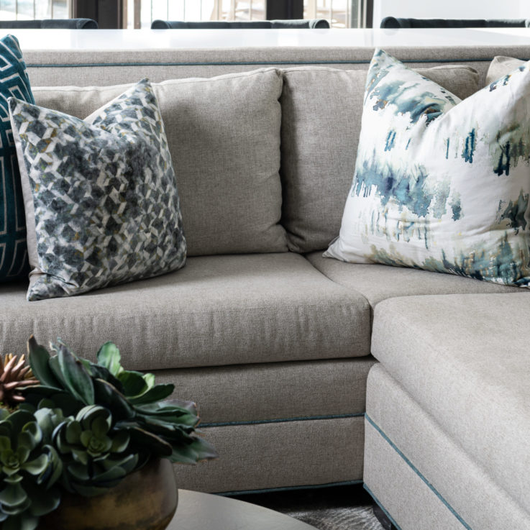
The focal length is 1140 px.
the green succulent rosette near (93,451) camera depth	6 feet
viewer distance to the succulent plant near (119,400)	6 feet
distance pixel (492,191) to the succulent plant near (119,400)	5 feet
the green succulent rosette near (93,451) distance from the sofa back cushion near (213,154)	5 feet
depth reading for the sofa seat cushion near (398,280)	10 feet
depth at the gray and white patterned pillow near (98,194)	9 feet
